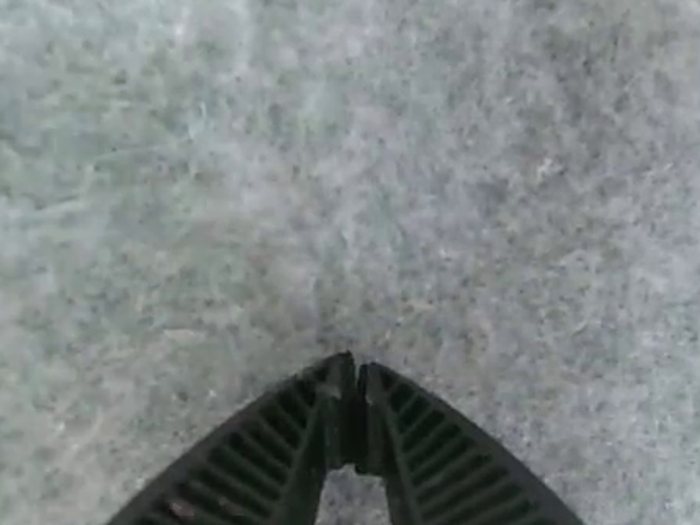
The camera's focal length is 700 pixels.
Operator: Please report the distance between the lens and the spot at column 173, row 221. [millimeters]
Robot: Approx. 118 millimeters
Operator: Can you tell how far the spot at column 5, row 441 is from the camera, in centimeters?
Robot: Approx. 11.7 centimeters
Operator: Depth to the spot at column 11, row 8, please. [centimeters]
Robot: Approx. 11.3 centimeters
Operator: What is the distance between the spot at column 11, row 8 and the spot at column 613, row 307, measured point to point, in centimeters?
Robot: Approx. 11.3 centimeters
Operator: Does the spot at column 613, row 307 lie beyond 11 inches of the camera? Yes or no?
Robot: No
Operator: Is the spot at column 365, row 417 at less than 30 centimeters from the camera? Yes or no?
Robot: Yes
